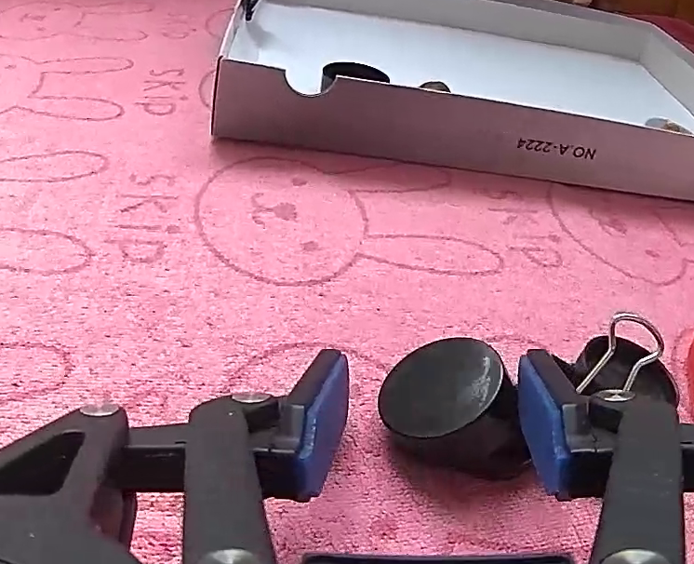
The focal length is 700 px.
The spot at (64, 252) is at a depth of 21.4 cm.
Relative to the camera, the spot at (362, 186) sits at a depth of 27.3 cm.
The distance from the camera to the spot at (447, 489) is 16.5 cm.
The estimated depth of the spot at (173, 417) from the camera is 17.1 cm.
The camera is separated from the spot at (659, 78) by 46.0 cm.
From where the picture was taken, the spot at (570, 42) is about 48.2 cm away.
